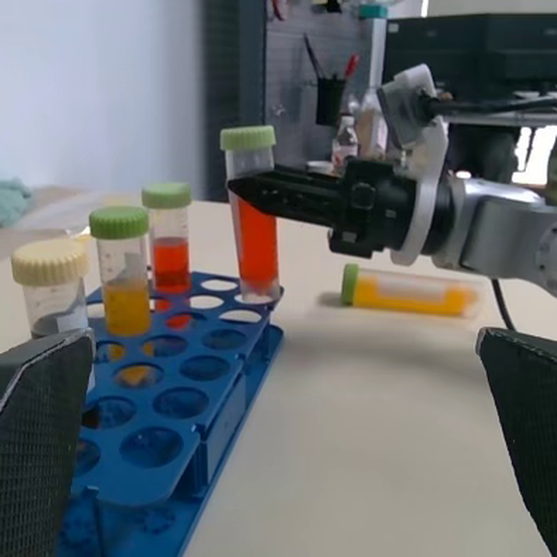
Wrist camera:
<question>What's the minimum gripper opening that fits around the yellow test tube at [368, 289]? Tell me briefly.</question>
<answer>Something like 3.0 cm.</answer>
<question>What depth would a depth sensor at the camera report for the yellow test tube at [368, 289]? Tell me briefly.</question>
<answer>47.7 cm, roughly.</answer>
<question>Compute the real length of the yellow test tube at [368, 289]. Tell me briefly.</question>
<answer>It's about 11.3 cm long.</answer>
